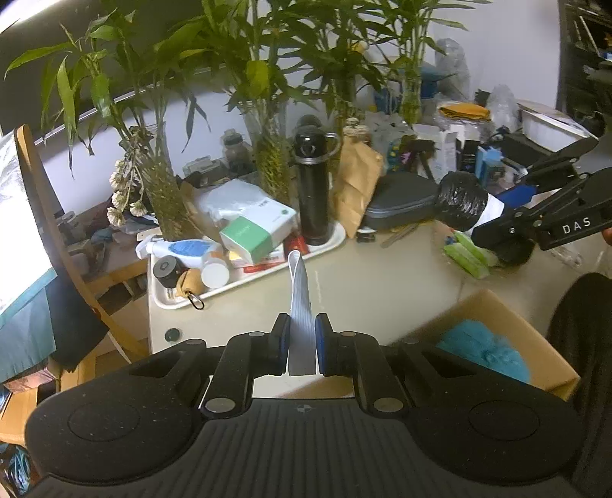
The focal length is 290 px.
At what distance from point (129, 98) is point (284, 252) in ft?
1.463

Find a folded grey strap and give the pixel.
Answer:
[299,303]

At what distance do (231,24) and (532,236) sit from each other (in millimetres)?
587

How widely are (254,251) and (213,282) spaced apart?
99 mm

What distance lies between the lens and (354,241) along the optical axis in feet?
2.042

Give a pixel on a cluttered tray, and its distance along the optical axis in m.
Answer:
[242, 279], 0.534 m

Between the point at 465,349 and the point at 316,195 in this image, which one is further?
the point at 316,195

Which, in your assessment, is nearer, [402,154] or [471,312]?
[471,312]

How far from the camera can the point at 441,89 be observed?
106.6cm

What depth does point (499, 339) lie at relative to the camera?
0.241 metres

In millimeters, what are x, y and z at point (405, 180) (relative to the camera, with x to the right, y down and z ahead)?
(250, -183, 646)

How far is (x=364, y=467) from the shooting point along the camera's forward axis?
0.138 ft

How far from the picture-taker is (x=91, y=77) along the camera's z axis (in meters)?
0.314

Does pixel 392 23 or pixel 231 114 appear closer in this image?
pixel 392 23

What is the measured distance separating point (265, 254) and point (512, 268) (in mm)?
528

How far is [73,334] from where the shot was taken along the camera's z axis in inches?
17.93

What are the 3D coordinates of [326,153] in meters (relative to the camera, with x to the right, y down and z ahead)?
(0.042, -0.187, 0.496)

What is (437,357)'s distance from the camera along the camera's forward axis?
79 millimetres

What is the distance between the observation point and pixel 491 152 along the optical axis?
60.2 cm
